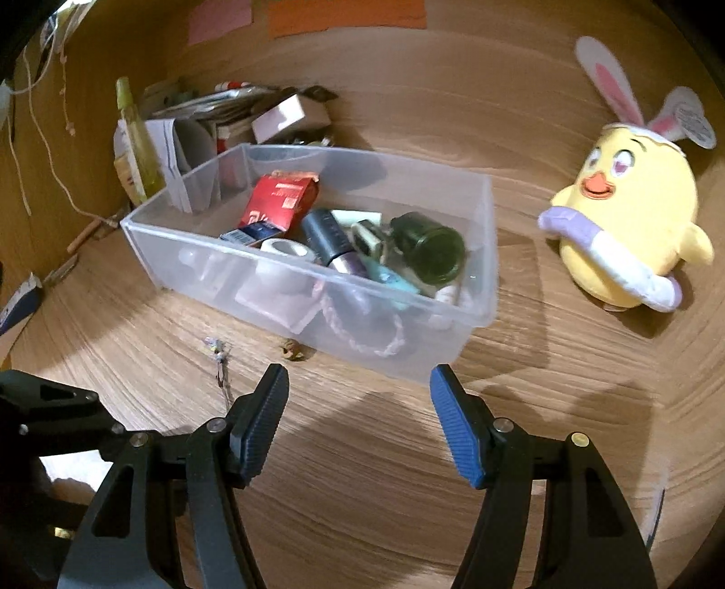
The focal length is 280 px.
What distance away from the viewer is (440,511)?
0.357ft

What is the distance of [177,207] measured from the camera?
206 mm

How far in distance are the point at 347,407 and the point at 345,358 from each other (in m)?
0.03

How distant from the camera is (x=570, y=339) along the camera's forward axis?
0.18 m

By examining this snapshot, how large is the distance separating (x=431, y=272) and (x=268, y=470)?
160mm

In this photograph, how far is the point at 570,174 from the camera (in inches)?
9.30

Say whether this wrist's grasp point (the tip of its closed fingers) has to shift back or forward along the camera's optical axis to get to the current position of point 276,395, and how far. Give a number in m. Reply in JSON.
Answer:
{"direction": "back", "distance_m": 0.028}

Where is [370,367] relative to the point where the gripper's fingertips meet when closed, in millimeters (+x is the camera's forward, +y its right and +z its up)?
(38, 7, -4)

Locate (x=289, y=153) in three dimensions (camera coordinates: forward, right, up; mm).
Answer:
(247, -68, 148)

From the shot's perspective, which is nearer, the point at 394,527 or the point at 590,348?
the point at 394,527

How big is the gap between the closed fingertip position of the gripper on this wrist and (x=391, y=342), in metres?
0.02

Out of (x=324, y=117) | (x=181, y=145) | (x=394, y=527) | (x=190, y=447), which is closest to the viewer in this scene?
(x=190, y=447)

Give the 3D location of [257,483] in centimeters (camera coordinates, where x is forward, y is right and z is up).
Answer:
(11.9, -5.3, -9.7)

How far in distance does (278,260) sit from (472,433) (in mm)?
103

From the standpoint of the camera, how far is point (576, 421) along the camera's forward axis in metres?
0.13

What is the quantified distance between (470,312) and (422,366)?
53 mm

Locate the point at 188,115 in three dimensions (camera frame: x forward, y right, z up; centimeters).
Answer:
(22.0, -18.9, 20.8)

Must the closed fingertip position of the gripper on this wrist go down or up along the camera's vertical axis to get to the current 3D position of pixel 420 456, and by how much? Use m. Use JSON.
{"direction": "down", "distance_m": 0.047}

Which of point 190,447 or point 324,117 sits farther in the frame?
point 324,117

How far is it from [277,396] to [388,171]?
0.20m

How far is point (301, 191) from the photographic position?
237 mm

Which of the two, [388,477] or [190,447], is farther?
[388,477]

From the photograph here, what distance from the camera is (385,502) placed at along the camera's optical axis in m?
0.11

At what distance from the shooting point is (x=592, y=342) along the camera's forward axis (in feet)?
0.56

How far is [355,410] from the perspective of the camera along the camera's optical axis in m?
0.15

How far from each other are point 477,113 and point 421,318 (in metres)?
0.28

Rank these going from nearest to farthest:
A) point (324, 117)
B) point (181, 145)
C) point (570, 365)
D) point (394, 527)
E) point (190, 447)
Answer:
point (190, 447), point (394, 527), point (570, 365), point (181, 145), point (324, 117)
